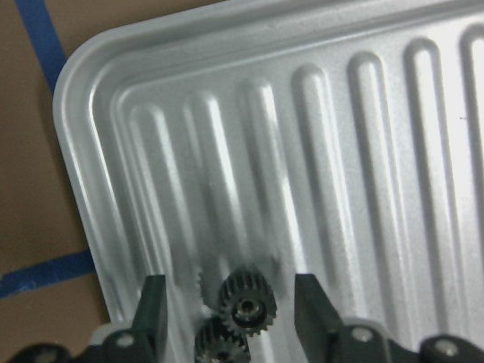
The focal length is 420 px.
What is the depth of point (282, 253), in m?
0.161
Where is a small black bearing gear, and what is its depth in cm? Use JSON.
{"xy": [247, 306], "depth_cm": 15.8}
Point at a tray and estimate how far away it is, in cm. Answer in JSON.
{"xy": [291, 129], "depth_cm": 15.3}
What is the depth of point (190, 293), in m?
0.165
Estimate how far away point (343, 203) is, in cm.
15.7
